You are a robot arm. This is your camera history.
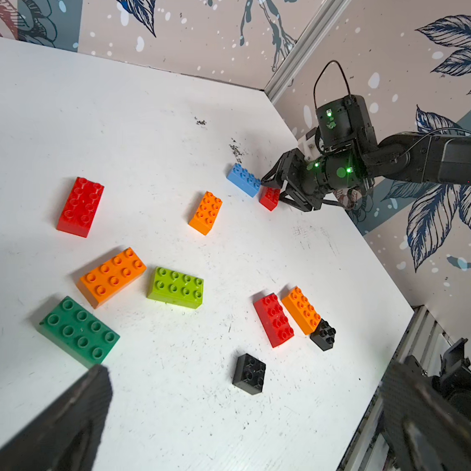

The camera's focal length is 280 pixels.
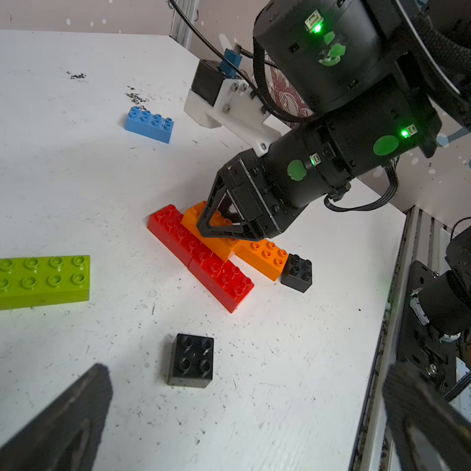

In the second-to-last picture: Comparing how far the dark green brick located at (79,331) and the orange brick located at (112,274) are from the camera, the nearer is the dark green brick.
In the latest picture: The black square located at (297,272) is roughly 1.4 in across.
